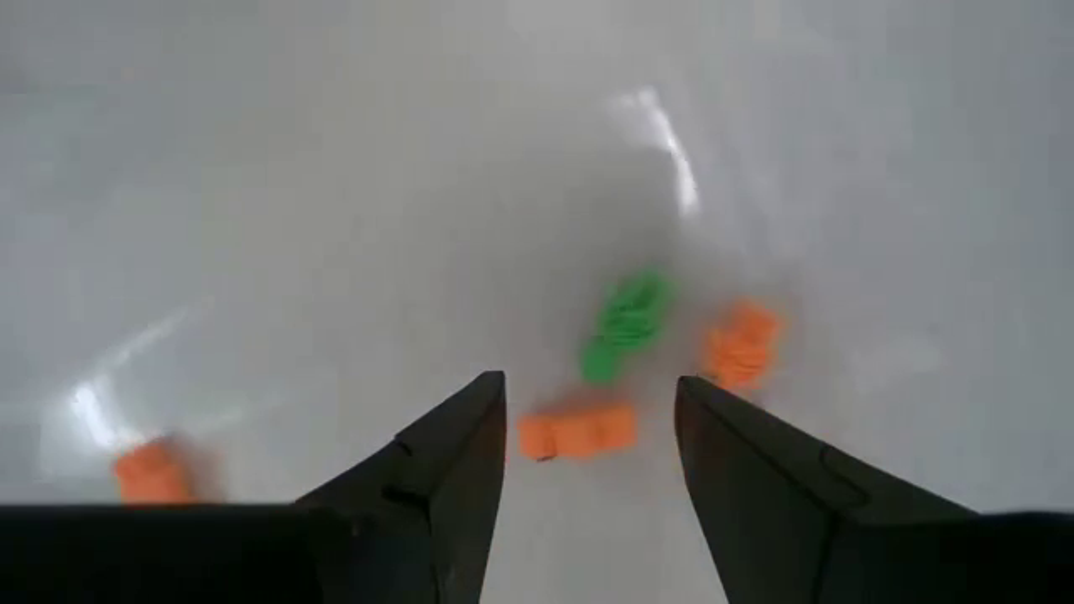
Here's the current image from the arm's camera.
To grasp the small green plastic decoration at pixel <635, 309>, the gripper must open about 0.02 m.
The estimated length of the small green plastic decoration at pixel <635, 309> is 0.04 m.
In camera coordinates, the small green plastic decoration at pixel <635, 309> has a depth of 0.16 m.
